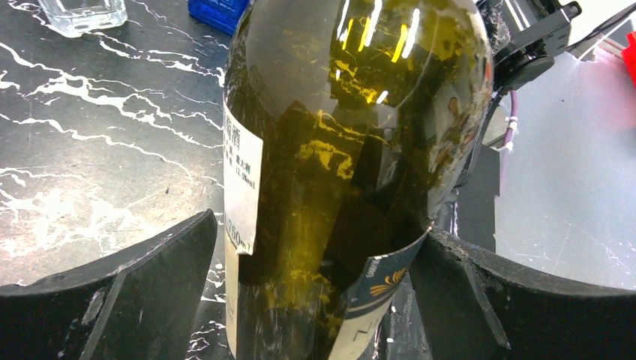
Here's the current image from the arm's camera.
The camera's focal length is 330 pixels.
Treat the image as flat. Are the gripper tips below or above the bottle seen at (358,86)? below
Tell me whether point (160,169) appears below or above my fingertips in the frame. above
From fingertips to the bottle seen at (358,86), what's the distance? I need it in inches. 3.7
